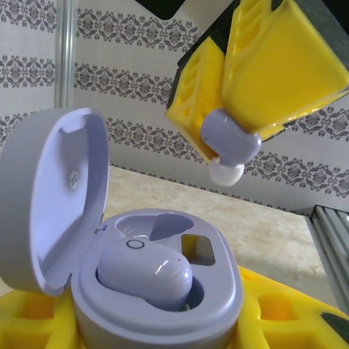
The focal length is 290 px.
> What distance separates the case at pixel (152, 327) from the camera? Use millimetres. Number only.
51
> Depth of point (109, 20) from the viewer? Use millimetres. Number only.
723
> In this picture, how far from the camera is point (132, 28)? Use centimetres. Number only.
71.6
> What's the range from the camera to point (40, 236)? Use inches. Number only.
2.5
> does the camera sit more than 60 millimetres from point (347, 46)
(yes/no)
yes
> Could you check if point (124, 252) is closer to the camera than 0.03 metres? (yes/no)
no
